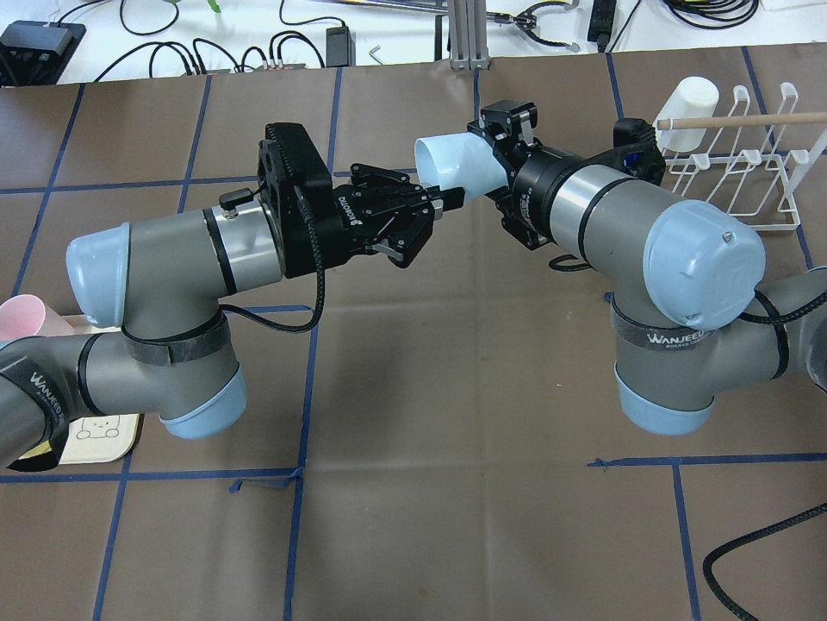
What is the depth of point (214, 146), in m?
1.03
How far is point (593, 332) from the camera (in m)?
0.86
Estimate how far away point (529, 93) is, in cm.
103.9
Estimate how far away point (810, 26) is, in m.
1.18
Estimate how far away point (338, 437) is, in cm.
81.2
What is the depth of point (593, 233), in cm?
43.7
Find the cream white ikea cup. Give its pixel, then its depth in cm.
(694, 97), 81.7 cm
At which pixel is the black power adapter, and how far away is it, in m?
(601, 17), 1.191 m
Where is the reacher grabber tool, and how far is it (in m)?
(525, 17), 1.216 m
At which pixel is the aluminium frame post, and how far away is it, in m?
(469, 52), 1.036 m
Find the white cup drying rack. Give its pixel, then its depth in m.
(783, 183), 0.926 m
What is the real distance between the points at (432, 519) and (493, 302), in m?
0.31
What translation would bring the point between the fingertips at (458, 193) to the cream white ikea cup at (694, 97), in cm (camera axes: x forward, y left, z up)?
22.3, -31.7, 17.4
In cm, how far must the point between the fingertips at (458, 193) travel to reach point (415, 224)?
7.6
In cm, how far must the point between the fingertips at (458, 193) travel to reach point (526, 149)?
9.3
